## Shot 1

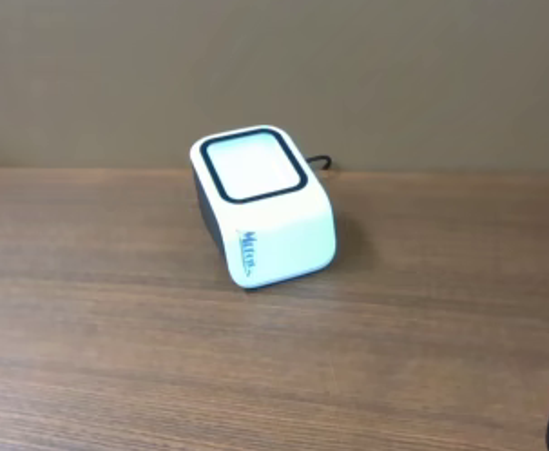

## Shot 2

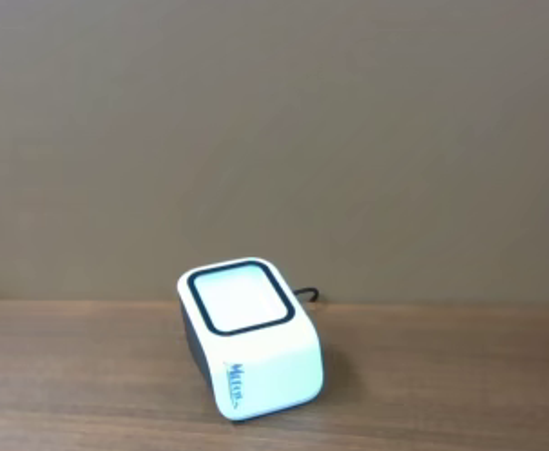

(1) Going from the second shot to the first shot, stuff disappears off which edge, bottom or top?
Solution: top
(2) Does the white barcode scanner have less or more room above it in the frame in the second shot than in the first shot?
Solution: more
